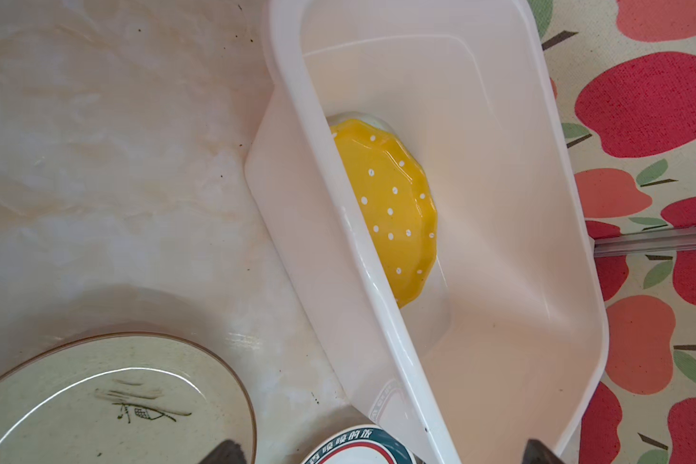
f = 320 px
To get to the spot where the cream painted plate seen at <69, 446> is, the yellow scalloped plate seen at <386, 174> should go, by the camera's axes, 219 mm to the left, 214 mm down and 142 mm back.
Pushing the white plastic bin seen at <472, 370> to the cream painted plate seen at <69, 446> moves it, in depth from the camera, closer
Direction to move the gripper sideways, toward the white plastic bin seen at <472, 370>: right.
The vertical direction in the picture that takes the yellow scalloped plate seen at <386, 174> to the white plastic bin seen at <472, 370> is down.
